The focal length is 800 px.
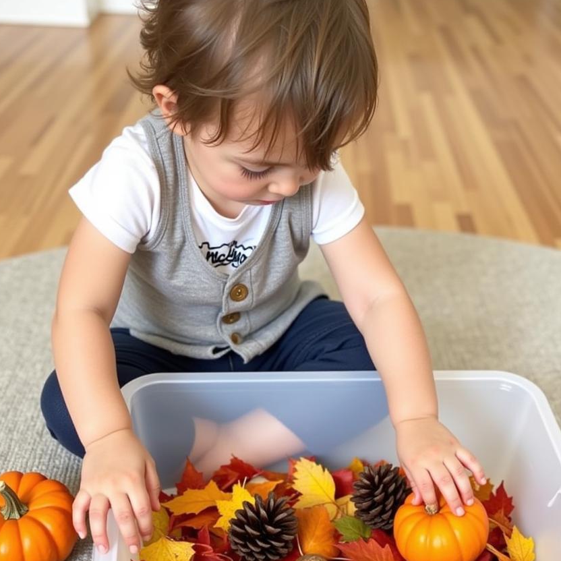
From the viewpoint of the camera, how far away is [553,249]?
1.37 m

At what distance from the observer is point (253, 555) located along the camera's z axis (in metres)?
0.70

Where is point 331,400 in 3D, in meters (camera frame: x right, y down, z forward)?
(0.05, 0.13, 0.84)

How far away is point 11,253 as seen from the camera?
4.35 feet

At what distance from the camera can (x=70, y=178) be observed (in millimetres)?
1607

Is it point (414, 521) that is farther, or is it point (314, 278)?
point (314, 278)

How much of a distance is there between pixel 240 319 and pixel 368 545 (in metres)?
0.29

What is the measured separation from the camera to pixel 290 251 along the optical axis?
861 millimetres

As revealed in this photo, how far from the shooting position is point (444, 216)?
150 centimetres

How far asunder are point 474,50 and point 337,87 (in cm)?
216

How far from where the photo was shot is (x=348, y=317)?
0.90 meters

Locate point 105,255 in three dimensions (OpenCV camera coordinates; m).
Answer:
(-0.16, -0.02, 0.75)

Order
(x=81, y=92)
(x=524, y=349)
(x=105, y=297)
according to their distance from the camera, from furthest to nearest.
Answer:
(x=81, y=92), (x=524, y=349), (x=105, y=297)

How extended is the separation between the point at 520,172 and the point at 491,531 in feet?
3.62

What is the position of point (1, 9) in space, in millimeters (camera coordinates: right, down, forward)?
(-911, -885, 2654)

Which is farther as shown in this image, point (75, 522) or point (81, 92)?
point (81, 92)

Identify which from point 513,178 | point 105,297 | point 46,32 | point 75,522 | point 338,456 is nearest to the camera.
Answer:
point 75,522

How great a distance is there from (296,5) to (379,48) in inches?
82.3

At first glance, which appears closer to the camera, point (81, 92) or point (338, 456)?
point (338, 456)

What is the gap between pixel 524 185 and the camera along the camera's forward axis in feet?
5.38

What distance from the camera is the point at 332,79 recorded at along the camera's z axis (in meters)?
0.61

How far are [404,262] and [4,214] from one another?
2.38 feet

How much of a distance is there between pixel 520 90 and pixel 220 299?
1.65 m
